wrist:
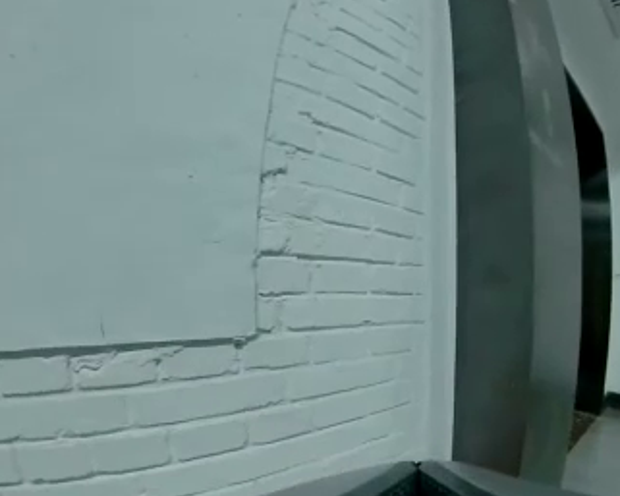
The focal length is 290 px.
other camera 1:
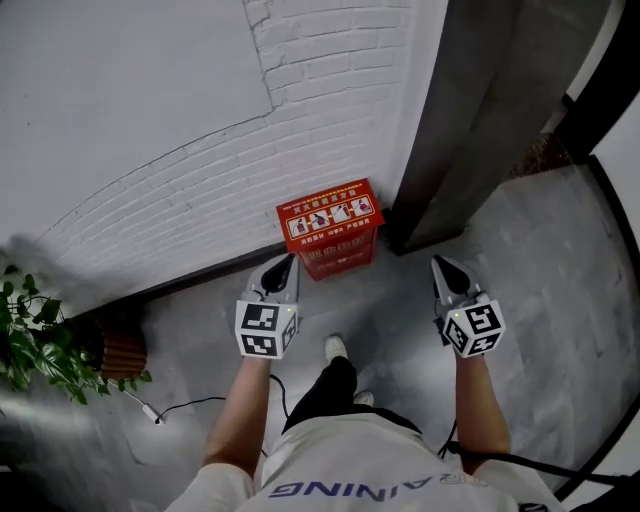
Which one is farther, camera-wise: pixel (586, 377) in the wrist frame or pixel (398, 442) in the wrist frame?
pixel (586, 377) in the wrist frame

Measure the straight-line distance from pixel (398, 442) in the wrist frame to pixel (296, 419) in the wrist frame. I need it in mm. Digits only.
268

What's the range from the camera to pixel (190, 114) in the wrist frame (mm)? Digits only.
457

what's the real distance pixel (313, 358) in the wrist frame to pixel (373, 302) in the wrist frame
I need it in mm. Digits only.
162

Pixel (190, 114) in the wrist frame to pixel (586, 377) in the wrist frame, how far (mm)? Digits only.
2728

